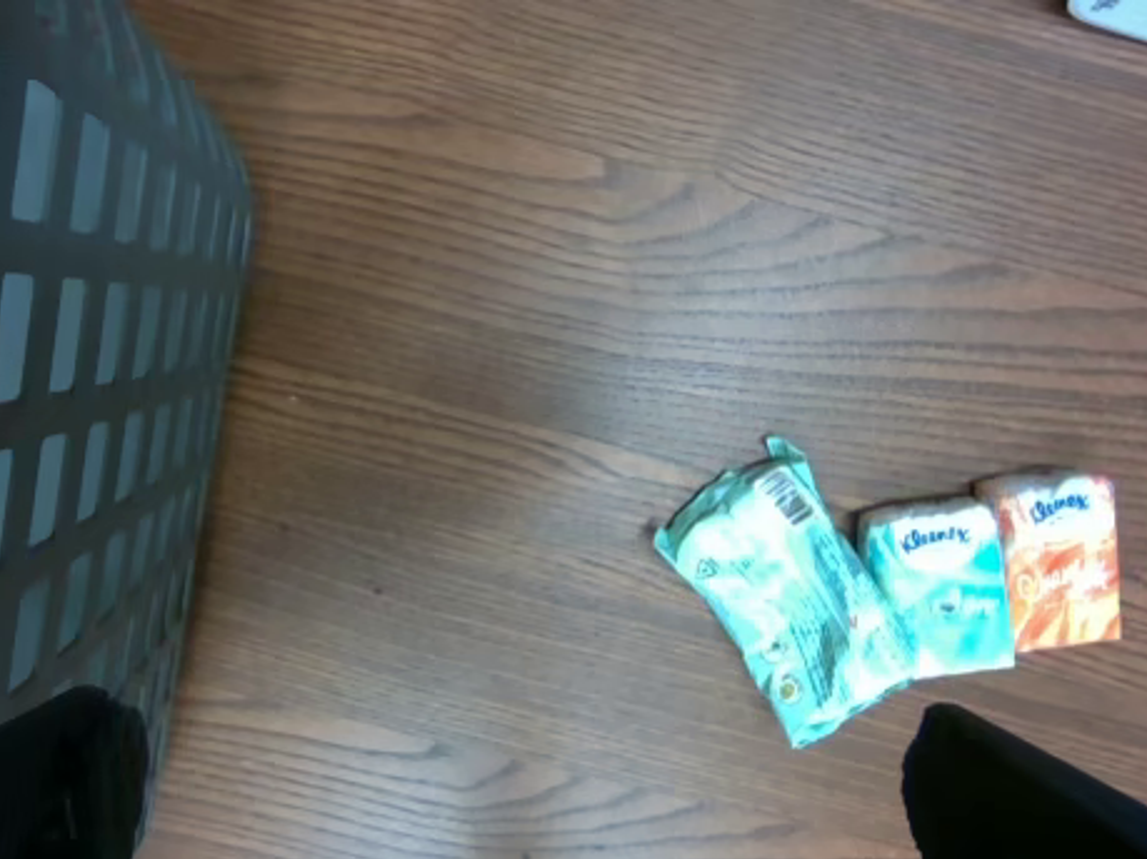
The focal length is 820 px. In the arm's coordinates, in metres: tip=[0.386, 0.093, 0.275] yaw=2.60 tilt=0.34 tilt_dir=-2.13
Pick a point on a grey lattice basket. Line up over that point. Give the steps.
Grey lattice basket: pixel (68, 220)
Going straight down, the gripper lands at: (513, 453)
Gap right in the picture ≈ -0.095 m
Gap up in the picture ≈ 0.072 m
Picture right, in the arm's axes = (cos(yaw), sin(yaw)) = (cos(2.60), sin(2.60)) = (-0.857, 0.516)
Picture up, in the arm's axes = (-sin(yaw), cos(yaw)) = (-0.516, -0.857)
Move = gap right × picture right + gap up × picture up = -0.095 × (-0.857, 0.516) + 0.072 × (-0.516, -0.857) = (0.044, -0.111) m
Goal = tip + move = (0.386, 0.093) + (0.044, -0.111) = (0.430, -0.018) m
Length of the move = √(0.044² + (-0.111)²) = 0.119 m
Lined up before moving (within 0.02 m)? 0.119 ≥ 0.02, so no
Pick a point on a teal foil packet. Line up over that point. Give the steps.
Teal foil packet: pixel (750, 540)
Going straight down, the gripper lands at: (513, 453)
Gap right in the picture ≈ 0.105 m
Gap up in the picture ≈ -0.035 m
Picture right, in the arm's axes = (cos(yaw), sin(yaw)) = (cos(2.60), sin(2.60)) = (-0.857, 0.516)
Picture up, in the arm's axes = (-sin(yaw), cos(yaw)) = (-0.516, -0.857)
Move = gap right × picture right + gap up × picture up = 0.105 × (-0.857, 0.516) + (-0.035) × (-0.516, -0.857) = (-0.072, 0.084) m
Goal = tip + move = (0.386, 0.093) + (-0.072, 0.084) = (0.314, 0.177) m
Length of the move = √((-0.072)² + 0.084²) = 0.111 m
Lined up before moving (within 0.02 m)? 0.111 ≥ 0.02, so no
